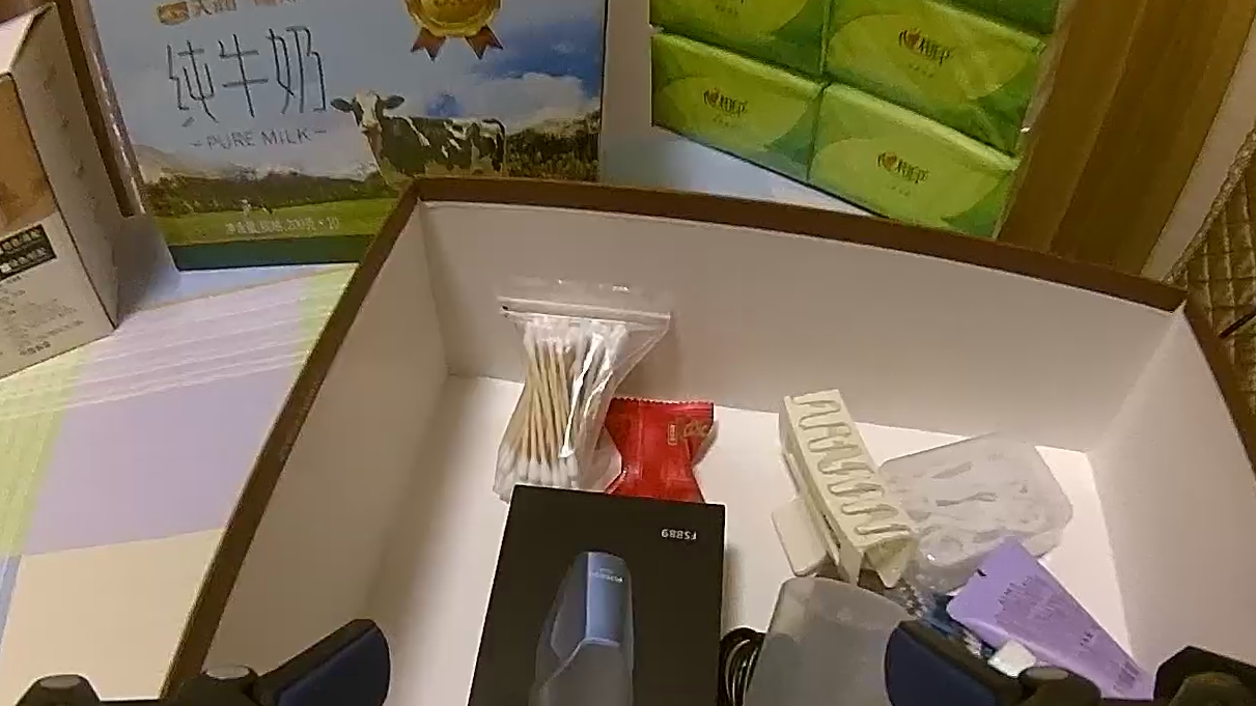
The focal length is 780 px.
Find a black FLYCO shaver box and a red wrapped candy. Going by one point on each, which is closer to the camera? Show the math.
Black FLYCO shaver box: pixel (599, 664), depth ~ 24.2 cm
Red wrapped candy: pixel (660, 448), depth ~ 32.0 cm
Depths: 24.2 < 32.0
Closer: black FLYCO shaver box
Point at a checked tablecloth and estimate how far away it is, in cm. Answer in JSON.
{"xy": [17, 508], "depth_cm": 30.7}
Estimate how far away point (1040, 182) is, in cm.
65.0
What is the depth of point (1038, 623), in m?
0.266
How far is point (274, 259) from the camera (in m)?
0.423
